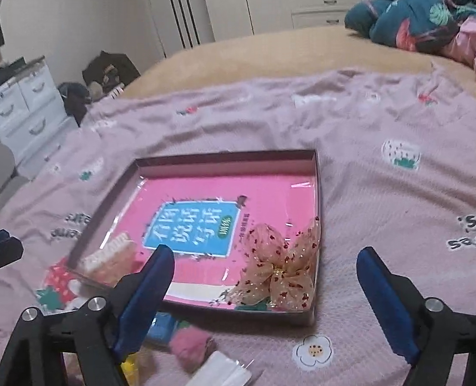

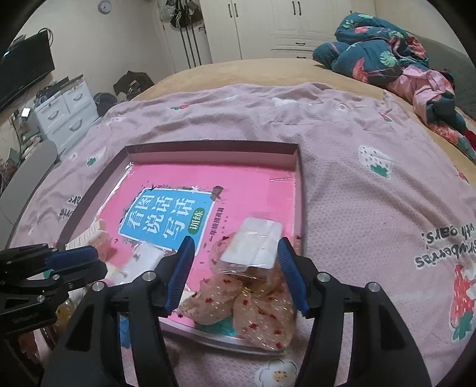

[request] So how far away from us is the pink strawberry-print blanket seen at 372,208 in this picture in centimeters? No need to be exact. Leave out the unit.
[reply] 17
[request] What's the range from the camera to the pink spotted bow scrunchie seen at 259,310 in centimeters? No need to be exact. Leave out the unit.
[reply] 11
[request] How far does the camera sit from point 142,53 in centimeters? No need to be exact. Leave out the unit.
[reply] 181
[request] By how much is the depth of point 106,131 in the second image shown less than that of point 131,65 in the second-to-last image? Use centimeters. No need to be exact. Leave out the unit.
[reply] 159
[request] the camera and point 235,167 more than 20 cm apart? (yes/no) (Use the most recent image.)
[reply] Yes
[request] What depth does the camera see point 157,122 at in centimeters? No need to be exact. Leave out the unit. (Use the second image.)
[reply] 40
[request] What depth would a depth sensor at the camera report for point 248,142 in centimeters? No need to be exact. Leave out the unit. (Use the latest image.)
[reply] 24
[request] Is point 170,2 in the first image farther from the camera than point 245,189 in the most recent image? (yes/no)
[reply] Yes
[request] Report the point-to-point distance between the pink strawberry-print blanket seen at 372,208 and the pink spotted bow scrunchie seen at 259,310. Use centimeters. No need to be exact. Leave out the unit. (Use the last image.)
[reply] 17
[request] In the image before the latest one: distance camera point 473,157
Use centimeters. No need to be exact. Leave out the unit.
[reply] 27
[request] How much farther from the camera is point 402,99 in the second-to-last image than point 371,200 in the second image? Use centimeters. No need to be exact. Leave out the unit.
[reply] 26
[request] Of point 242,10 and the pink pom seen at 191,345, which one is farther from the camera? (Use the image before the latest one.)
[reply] point 242,10
